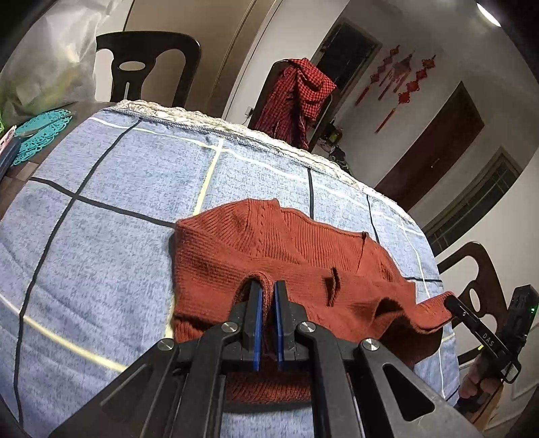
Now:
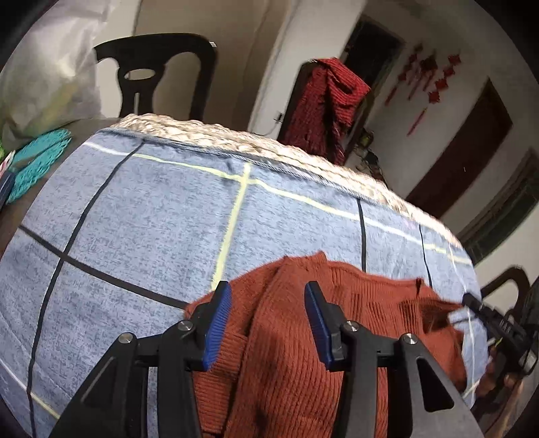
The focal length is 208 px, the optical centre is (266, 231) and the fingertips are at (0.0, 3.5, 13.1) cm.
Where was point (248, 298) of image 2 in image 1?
[219, 221]
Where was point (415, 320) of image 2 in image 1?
[360, 263]
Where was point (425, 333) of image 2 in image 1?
[373, 275]
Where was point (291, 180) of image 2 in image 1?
[254, 151]
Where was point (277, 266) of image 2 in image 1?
[241, 203]
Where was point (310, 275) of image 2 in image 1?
[265, 212]
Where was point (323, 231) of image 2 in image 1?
[278, 187]
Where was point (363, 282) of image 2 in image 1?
[311, 225]
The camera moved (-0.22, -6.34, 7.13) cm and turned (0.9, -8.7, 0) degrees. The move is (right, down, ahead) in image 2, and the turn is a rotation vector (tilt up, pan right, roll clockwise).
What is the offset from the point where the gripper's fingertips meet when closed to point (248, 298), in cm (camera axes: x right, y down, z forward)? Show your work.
In image 1: (219, 221)
Lens distortion: small
Without the rotation = (219, 221) rotated by (-0.9, 8.7, 0) degrees = (251, 224)
Disparity in y = 224 - 298 = -74 px
Pixels from centre = 224 - 231 = -7 px
Depth = (focal length × move down - pixels from centre × move ahead) / disparity = (208 × (-6.34) - (-7) × 7.13) / (-74) = (-1318.72 - (-49.91)) / (-74) = -1268.81 / (-74) = 17.1 cm
Right of the camera ≈ -1.6 cm
Down from the camera ≈ 5.8 cm
From the fingertips = (right, down, depth) - fingertips = (-1.6, 5.8, 17.1) - (0.0, 3.5, 13.1) = (-1.6, 2.3, 4.0) cm
If I closed now, would that point be between the fingertips? no
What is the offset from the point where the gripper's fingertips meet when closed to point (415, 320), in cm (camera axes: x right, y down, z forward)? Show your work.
In image 1: (360, 263)
Lens distortion: too large to triangulate
Estimated depth ≈ 19.3 cm
Right of the camera ≈ 18.8 cm
Down from the camera ≈ 11.3 cm
From the fingertips = (right, down, depth) - fingertips = (18.8, 11.3, 19.3) - (0.0, 3.5, 13.1) = (18.8, 7.8, 6.2) cm
If I closed now, would that point be between the fingertips? no
